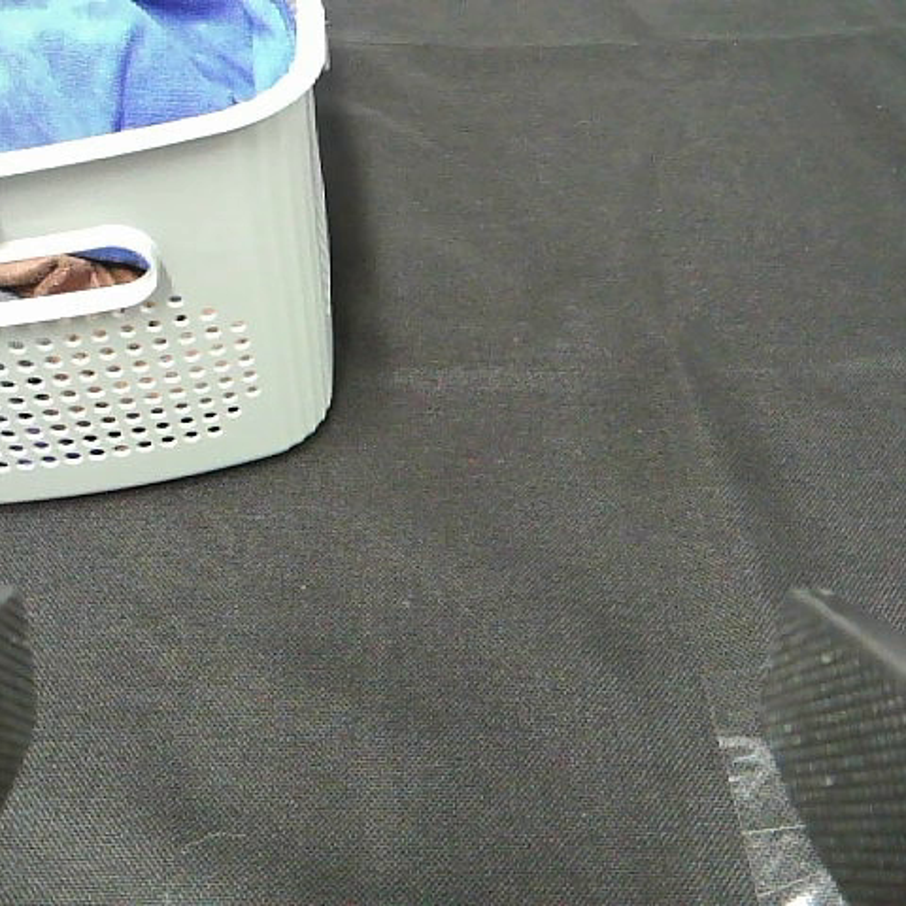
[request] How far are the fingers' ends from the basket @ (127,361) (m)? Tell me briefly.
[reply] I estimate 0.276 m.
[request] how far is the brown cloth @ (51,274) away from the gripper tips
(in m) Tell me briefly.
[reply] Something like 0.278 m.
